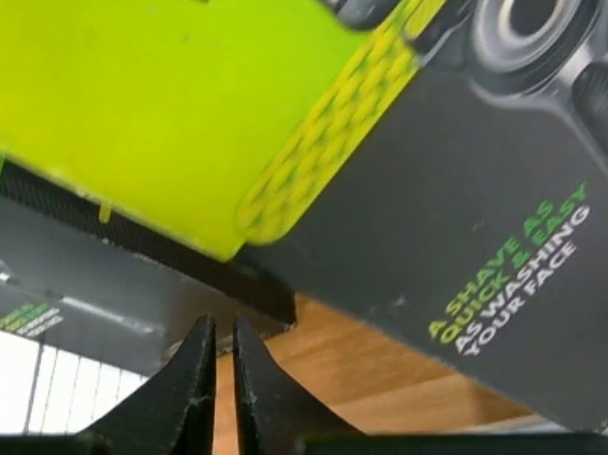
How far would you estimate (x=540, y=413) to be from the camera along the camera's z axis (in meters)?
0.146

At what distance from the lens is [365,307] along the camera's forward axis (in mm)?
94

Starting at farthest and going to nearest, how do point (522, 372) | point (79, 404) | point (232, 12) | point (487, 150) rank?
1. point (79, 404)
2. point (522, 372)
3. point (487, 150)
4. point (232, 12)

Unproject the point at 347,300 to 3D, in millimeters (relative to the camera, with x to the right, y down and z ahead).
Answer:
(6, 11, 91)

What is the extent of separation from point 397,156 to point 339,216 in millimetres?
11

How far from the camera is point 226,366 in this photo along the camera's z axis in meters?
0.107

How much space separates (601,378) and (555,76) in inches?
3.58

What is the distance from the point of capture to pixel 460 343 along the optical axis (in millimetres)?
112

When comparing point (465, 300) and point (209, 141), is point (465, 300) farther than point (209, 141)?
Yes

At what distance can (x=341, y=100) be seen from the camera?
72mm

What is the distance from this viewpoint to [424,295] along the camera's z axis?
9.9 cm

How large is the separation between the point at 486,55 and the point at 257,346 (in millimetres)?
71

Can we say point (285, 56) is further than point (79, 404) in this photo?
No

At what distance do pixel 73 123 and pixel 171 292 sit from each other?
171 millimetres

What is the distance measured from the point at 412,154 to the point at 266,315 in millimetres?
172

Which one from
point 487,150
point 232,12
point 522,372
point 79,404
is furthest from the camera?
point 79,404

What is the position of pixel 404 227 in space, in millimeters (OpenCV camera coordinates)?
(14, 0, 89)

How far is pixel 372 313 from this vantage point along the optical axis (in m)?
0.096

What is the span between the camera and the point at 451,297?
103mm

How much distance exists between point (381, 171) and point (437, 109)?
1.1cm

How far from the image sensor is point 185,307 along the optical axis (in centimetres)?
23.6

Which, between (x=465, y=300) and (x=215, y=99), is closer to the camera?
(x=215, y=99)

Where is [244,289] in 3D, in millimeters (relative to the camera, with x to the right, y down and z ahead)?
(-24, 25, 238)
